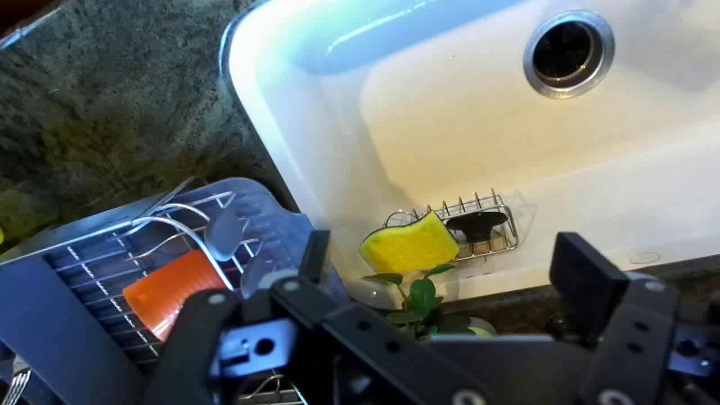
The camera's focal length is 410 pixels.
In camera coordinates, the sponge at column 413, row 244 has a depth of 51.4 cm.
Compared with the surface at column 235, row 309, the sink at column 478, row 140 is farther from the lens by 38.4 cm.
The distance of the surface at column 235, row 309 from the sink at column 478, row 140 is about 43.3 cm.
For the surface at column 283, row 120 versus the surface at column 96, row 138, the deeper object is the surface at column 96, row 138.
